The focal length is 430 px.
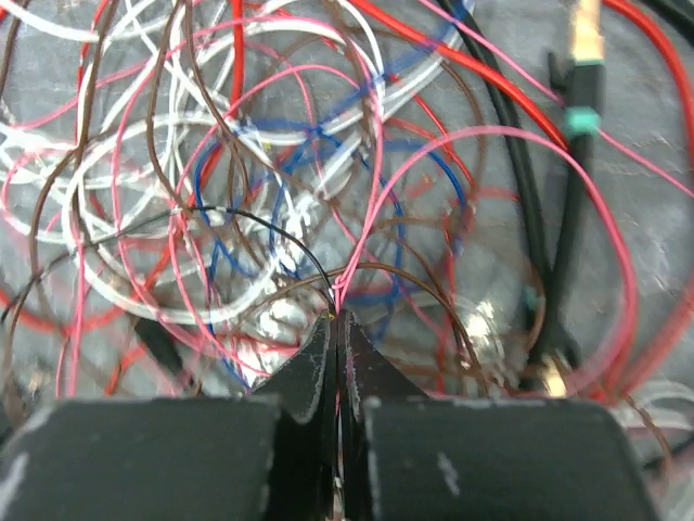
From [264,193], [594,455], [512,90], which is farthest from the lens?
[264,193]

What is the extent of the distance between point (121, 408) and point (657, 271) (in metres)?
0.164

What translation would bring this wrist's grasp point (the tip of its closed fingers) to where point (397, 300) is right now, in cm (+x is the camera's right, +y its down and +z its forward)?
(2.1, -0.7, 0.2)

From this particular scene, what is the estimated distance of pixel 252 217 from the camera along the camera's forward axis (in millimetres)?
156

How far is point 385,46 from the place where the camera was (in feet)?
0.483

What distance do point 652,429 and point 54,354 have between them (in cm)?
23.6

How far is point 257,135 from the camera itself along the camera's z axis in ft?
0.508

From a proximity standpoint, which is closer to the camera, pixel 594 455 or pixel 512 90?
pixel 594 455

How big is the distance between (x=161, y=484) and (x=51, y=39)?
8.27 inches

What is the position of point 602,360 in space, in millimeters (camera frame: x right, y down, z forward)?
(88, 34, 144)

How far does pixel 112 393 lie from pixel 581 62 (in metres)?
0.216

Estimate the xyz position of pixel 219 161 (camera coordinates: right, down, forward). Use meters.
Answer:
(-0.047, -0.037, 0.158)

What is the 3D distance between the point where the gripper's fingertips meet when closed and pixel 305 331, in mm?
14

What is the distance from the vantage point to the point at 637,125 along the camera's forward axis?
0.140 meters

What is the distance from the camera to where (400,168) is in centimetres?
15.0

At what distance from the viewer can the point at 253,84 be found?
0.510 ft

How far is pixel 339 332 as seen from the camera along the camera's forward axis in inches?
5.11

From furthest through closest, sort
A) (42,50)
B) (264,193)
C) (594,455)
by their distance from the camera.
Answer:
1. (42,50)
2. (264,193)
3. (594,455)

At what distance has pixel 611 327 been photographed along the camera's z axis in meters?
0.144

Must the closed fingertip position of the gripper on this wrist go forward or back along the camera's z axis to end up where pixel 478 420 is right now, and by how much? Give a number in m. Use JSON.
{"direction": "back", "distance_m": 0.116}

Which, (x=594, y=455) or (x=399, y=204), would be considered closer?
(x=594, y=455)

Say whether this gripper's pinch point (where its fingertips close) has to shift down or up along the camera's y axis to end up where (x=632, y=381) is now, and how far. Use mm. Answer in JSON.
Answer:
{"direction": "down", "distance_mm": 20}

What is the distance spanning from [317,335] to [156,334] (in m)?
0.084

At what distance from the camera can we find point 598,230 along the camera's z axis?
14.3 cm

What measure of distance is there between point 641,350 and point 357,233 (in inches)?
4.12

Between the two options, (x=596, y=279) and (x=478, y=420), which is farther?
(x=596, y=279)

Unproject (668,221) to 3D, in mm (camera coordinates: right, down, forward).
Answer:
(108, -13, 140)
